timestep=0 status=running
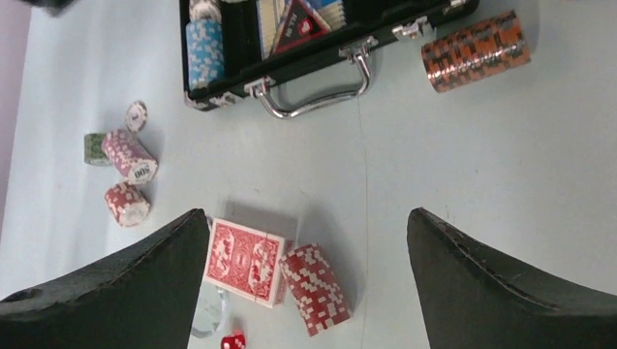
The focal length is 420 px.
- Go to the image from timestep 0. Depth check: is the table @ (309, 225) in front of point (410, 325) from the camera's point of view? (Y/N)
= N
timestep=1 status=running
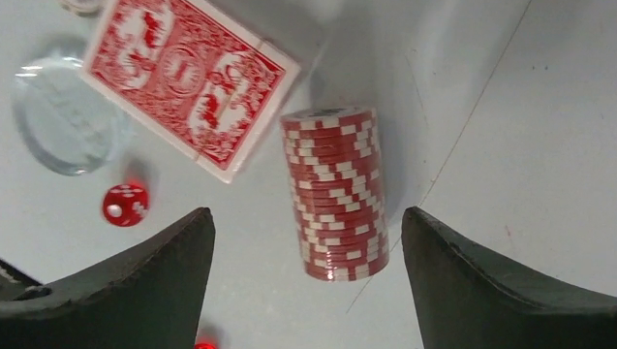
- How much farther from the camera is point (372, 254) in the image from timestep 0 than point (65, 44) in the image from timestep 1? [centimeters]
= 13.9
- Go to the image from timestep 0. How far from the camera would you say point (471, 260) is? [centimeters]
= 9.3
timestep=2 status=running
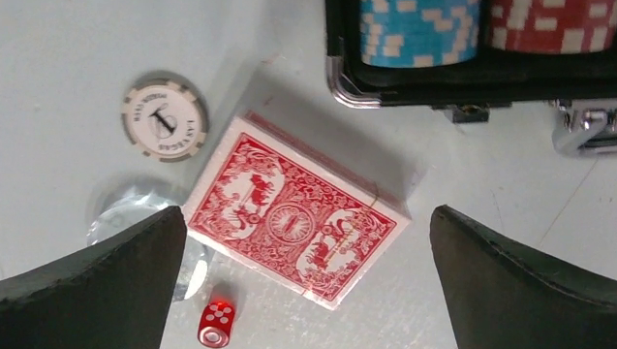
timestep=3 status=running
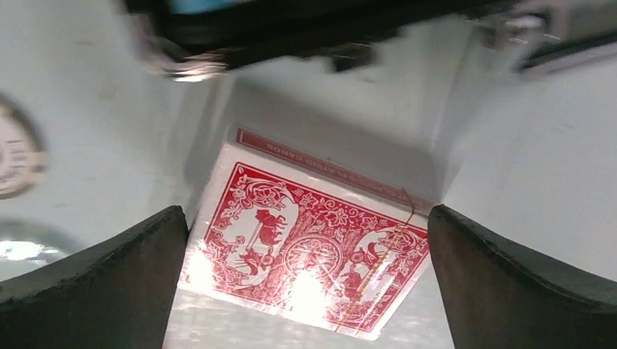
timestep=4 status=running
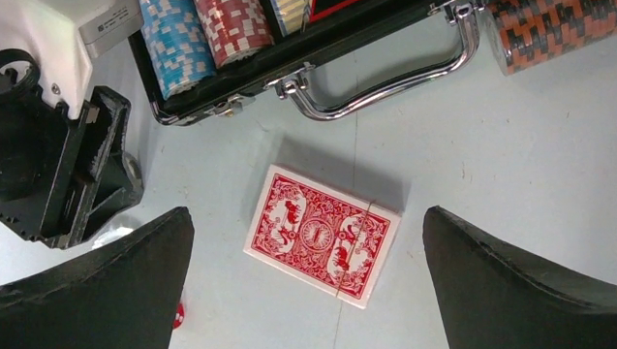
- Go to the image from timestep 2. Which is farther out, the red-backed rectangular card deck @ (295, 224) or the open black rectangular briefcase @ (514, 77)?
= red-backed rectangular card deck
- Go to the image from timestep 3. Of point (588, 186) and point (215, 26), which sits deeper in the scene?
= point (588, 186)
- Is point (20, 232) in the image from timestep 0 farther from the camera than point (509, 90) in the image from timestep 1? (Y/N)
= Y
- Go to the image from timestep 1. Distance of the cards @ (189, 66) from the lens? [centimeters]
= 18.1
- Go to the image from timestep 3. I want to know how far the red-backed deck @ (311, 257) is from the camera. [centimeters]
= 15.3
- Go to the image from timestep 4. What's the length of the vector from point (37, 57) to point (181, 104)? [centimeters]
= 8.4
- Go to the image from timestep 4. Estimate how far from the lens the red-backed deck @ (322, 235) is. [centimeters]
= 26.7
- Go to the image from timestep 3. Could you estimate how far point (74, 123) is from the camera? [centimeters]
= 14.3
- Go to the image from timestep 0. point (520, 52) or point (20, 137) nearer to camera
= point (520, 52)
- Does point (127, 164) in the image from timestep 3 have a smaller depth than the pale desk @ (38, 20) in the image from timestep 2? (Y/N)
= Y
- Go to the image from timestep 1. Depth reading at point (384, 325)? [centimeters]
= 21.9
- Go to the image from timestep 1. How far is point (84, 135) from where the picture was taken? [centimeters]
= 22.1
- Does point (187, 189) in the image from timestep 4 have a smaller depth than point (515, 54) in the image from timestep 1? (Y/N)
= N
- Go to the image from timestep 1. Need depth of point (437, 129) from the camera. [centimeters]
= 18.3
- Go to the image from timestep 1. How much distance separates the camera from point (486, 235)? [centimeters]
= 19.2
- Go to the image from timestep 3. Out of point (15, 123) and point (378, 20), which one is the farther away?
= point (15, 123)
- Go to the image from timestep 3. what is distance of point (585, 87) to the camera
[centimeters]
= 15.1
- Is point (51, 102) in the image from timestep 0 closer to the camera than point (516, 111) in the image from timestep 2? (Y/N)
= N
